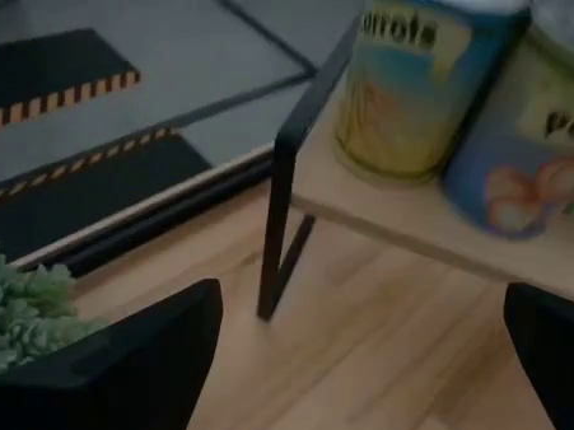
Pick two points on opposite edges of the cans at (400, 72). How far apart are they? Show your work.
Real span: about 6.1 cm
Endpoints: (351, 59), (479, 94)
Span in the image = sqrt((479 - 351)^2 + (94 - 59)^2) = 133 px
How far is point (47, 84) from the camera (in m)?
1.66
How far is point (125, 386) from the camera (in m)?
0.06
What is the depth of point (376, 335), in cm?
33.3
